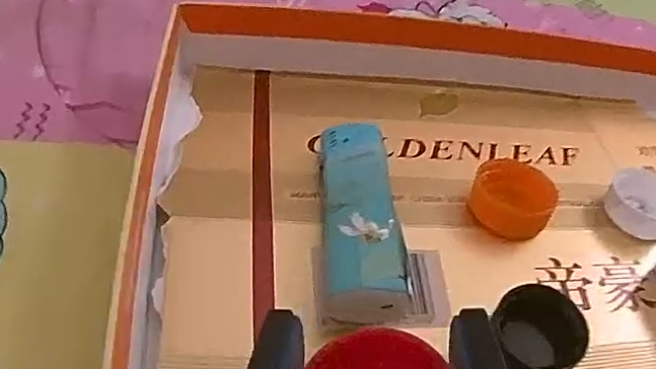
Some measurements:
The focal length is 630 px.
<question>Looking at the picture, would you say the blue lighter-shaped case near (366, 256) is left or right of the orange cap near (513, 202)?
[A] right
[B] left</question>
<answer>B</answer>
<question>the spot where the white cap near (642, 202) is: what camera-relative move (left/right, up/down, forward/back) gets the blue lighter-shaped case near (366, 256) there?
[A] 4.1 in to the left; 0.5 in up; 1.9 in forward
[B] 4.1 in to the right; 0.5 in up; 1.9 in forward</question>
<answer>B</answer>
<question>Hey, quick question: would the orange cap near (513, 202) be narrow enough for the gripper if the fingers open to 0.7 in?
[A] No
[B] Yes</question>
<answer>A</answer>
